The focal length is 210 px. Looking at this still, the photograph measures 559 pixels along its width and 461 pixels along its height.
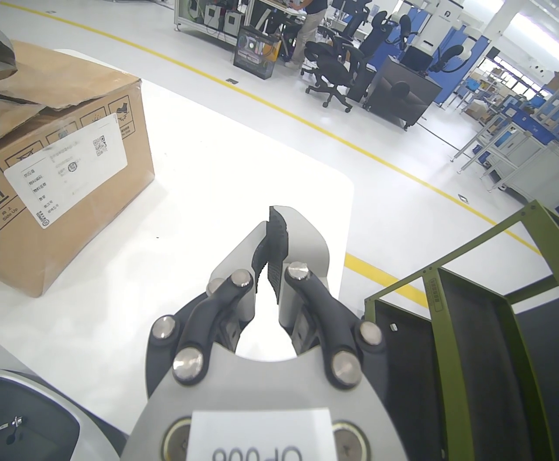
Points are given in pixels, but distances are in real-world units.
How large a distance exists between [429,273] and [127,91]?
0.914 meters

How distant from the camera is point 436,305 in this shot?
2.027ft

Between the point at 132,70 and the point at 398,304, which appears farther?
the point at 132,70

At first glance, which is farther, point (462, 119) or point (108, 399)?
point (462, 119)

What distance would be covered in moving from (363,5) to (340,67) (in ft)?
3.437

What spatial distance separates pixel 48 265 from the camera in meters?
0.230

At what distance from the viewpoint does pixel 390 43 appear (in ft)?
8.538

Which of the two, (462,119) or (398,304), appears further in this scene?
(462,119)

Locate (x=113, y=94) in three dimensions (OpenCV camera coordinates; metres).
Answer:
(-0.174, -0.148, 0.225)

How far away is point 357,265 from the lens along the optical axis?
123.0cm

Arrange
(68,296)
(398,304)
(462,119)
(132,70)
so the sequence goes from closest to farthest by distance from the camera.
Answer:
1. (68,296)
2. (398,304)
3. (132,70)
4. (462,119)

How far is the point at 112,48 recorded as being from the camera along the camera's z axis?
2.029m

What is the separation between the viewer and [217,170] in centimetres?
43.6

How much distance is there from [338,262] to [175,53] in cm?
310.0

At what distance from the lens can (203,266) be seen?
1.020 ft

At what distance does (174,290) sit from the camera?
0.920 ft

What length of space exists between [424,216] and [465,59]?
2607 mm

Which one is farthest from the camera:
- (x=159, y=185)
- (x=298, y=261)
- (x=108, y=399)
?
(x=159, y=185)

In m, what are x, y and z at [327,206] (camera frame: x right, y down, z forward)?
(0.130, -0.041, 0.464)

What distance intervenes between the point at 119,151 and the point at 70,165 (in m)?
0.065

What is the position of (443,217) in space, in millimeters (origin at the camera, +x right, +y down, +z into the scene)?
(1662, -80, 1880)

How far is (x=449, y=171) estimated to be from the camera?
8.587 feet

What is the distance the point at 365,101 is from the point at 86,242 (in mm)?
3852
